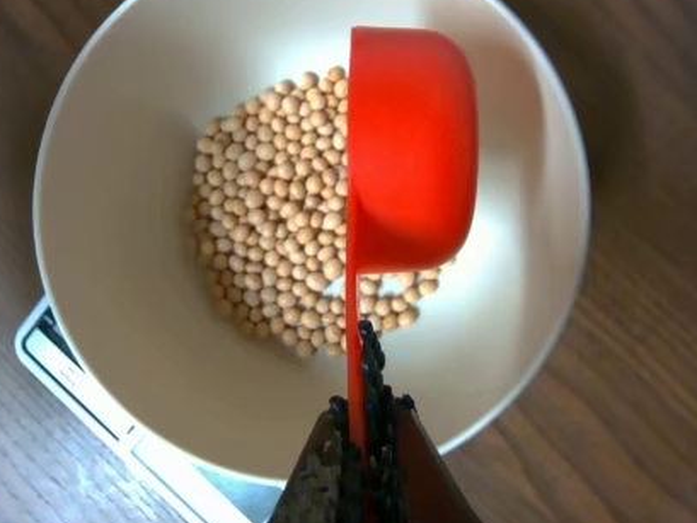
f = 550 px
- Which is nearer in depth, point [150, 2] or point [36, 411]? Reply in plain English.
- Point [150, 2] is nearer.
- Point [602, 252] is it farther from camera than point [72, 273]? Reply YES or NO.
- YES
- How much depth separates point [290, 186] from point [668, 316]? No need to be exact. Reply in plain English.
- My estimate is 37 mm.
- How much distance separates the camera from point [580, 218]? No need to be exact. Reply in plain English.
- I'd say 158 mm.
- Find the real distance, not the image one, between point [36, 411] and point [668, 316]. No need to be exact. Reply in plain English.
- 313 mm or so.
